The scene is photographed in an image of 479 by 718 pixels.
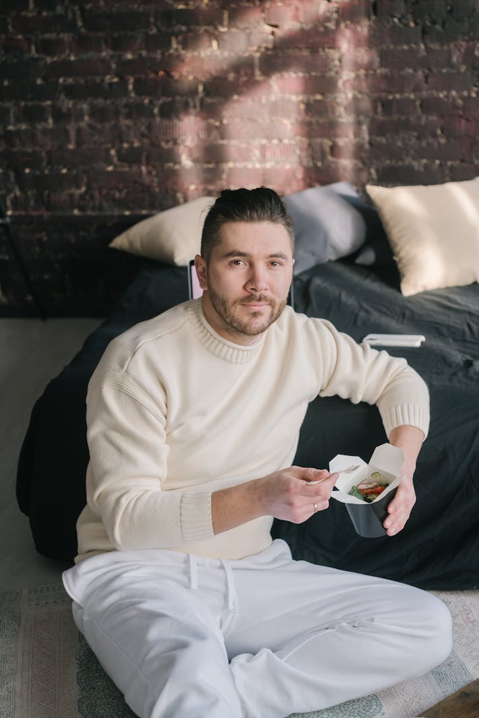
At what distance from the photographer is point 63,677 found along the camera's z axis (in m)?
1.83

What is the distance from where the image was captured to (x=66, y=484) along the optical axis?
2.10m

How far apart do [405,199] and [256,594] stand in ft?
7.25

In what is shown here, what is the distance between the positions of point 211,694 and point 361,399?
2.91 ft

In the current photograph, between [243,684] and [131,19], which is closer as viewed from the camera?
[243,684]

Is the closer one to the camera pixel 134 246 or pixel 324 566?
pixel 324 566

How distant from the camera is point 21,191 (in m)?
4.32

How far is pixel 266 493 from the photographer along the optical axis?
1466mm

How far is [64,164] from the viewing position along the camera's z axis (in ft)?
13.9

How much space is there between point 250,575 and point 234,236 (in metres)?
0.73

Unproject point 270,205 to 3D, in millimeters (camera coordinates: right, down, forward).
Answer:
(64, -314, 1609)

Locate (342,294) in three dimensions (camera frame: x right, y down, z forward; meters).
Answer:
(0.40, -0.25, 3.05)

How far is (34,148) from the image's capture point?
167 inches

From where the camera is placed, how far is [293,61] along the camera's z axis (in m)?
3.98

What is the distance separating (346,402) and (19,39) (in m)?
3.02

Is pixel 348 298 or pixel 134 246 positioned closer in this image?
pixel 348 298

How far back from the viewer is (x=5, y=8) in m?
4.03

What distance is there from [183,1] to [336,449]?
9.29 ft

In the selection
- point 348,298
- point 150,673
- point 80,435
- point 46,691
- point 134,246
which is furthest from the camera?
point 134,246

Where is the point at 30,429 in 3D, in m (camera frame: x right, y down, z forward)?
(-0.60, 0.20, 2.26)

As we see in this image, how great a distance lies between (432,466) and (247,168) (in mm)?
2536

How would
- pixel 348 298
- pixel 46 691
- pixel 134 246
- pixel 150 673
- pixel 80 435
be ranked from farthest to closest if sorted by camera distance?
pixel 134 246, pixel 348 298, pixel 80 435, pixel 46 691, pixel 150 673

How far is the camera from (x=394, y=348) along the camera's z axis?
2466mm
